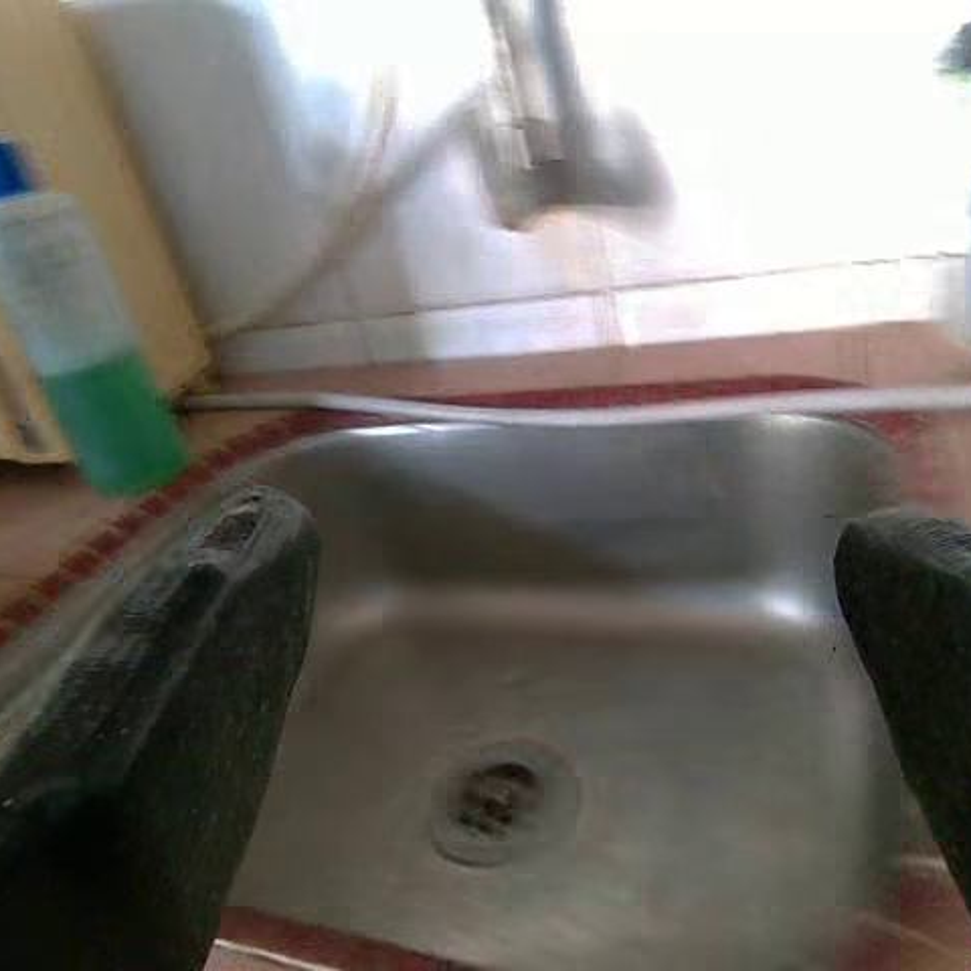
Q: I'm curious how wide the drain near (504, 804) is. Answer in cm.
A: The breadth of the drain near (504, 804) is about 8.0 centimetres.
